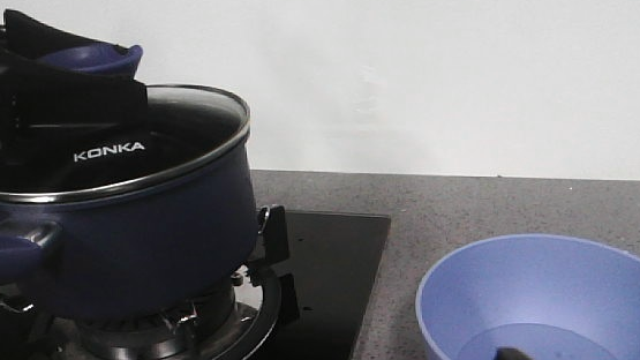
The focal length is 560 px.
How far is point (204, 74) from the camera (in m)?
0.604
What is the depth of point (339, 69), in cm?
57.3
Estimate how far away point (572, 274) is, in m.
0.369
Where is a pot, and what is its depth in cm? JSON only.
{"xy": [121, 232], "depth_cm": 29.8}
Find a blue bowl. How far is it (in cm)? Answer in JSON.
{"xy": [612, 328], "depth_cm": 35.5}
